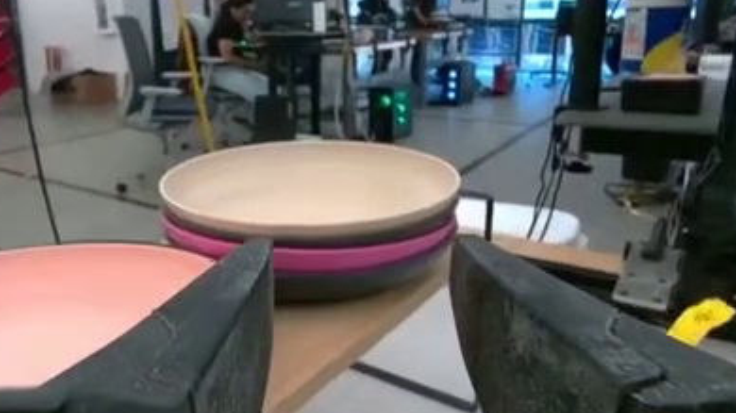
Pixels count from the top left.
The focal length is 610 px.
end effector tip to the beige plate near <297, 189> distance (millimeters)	372
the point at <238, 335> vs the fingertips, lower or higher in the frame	lower
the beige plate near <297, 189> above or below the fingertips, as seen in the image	above
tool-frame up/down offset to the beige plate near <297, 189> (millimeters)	125 down
